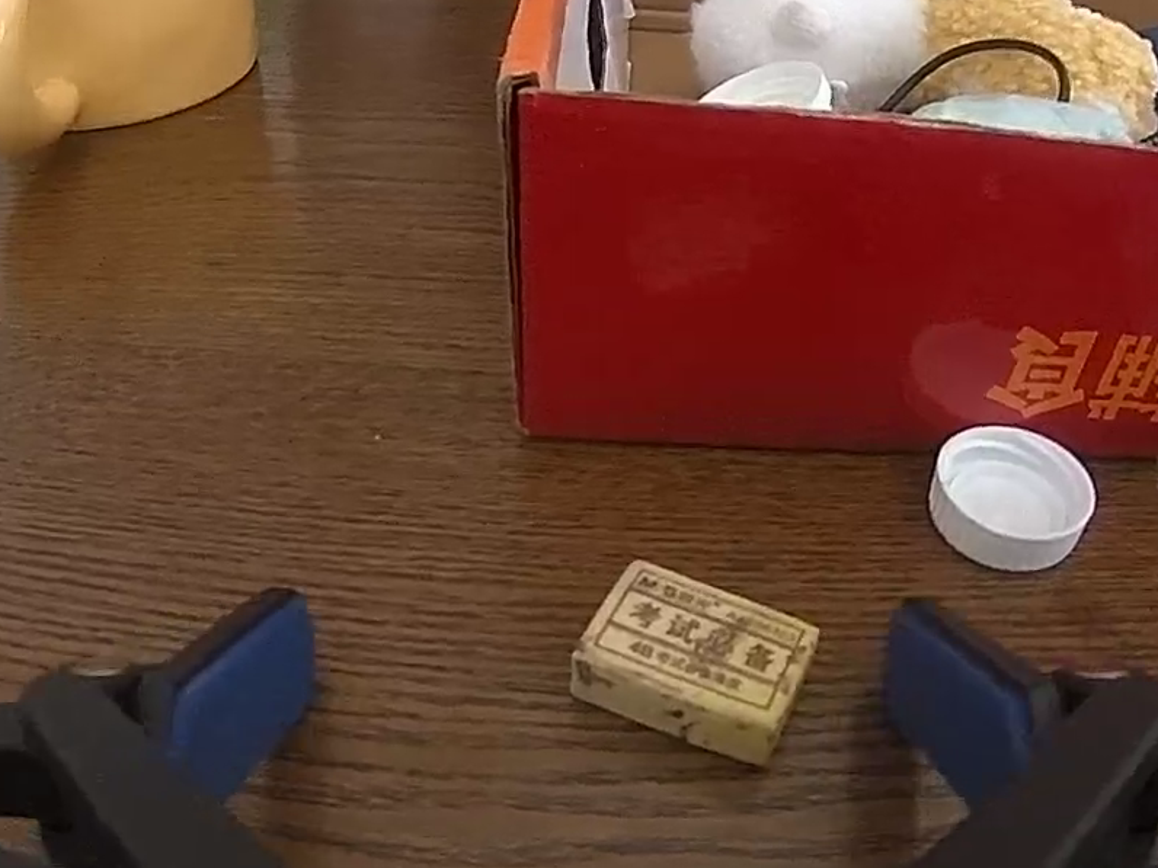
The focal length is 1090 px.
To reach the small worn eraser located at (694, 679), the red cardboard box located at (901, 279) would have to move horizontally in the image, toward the left.
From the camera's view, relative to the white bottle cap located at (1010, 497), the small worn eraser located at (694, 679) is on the left.
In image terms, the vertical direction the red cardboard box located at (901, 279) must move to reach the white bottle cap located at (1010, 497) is down.
